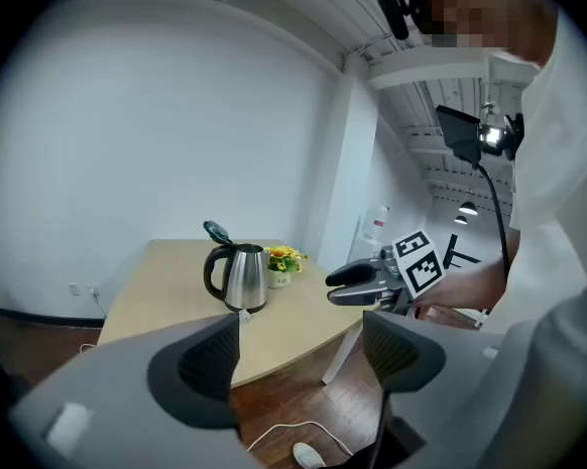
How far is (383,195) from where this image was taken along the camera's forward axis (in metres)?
2.295

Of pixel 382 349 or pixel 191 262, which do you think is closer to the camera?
pixel 382 349

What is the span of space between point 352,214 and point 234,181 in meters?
1.163

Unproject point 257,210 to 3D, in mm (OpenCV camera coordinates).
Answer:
(-295, -199, 1234)

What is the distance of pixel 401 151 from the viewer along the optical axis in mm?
2305

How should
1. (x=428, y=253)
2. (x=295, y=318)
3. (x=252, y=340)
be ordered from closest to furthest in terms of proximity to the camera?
(x=428, y=253), (x=252, y=340), (x=295, y=318)

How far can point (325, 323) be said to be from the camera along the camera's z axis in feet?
1.513

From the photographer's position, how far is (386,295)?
0.688 feet

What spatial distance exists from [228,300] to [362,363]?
1252 millimetres

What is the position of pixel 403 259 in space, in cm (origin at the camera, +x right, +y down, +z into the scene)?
(16.3, 3.7, 19.2)

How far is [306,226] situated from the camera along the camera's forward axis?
1554 mm

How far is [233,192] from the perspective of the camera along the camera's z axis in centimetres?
108.6

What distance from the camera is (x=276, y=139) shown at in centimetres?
113.2

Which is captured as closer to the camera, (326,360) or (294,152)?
(326,360)

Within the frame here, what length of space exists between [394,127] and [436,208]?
3.885 m

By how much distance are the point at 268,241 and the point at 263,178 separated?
0.530 m

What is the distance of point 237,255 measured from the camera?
43.7cm

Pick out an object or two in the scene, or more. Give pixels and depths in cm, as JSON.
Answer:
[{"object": "tea bag", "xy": [245, 316], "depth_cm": 43.3}, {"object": "teapot", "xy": [241, 277], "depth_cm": 43.6}]
